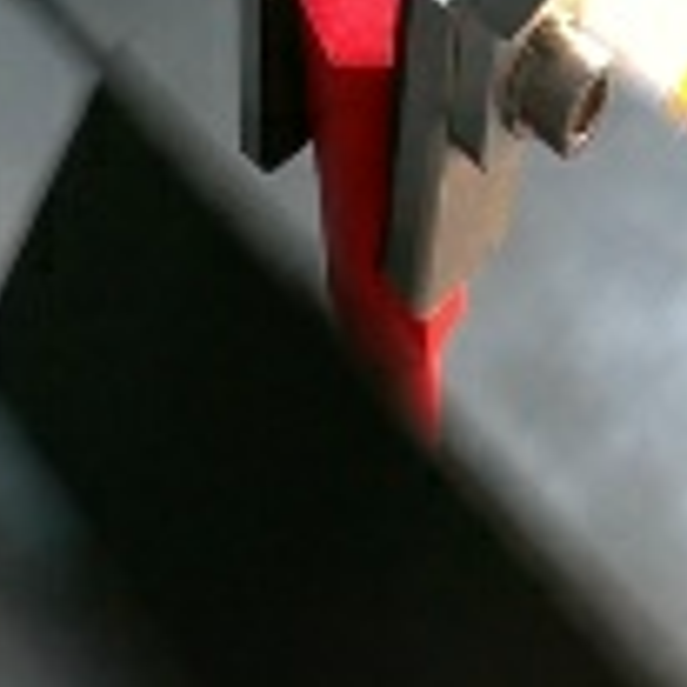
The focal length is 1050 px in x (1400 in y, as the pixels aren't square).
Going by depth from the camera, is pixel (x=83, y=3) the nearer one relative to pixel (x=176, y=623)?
no

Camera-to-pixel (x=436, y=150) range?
12 cm

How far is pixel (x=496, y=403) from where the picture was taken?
40 cm

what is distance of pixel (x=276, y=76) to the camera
14 cm

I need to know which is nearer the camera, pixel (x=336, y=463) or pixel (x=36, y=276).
pixel (x=336, y=463)

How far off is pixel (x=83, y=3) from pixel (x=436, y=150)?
42 cm

